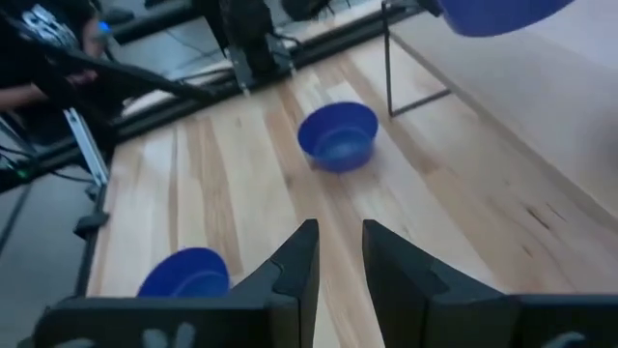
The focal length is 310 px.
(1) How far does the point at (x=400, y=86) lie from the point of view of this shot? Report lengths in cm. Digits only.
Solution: 54.5
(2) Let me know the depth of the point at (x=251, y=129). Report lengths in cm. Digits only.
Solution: 57.8
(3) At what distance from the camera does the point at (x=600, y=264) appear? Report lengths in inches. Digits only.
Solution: 11.5
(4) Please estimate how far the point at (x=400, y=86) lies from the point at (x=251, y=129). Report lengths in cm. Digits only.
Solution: 27.5
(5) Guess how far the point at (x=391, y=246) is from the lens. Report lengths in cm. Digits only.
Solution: 8.2
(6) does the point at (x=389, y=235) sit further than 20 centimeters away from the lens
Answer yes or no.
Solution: No
